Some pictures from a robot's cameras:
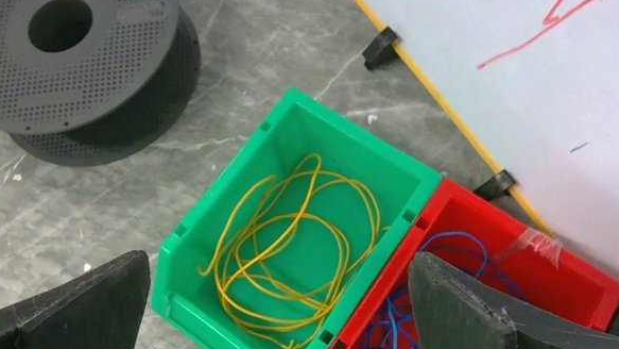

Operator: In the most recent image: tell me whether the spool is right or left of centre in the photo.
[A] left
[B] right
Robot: [A] left
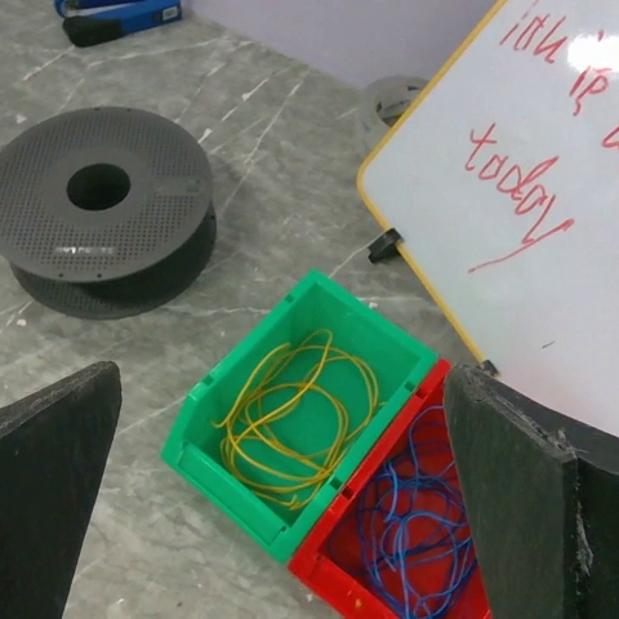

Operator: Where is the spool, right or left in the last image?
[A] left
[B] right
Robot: [A] left
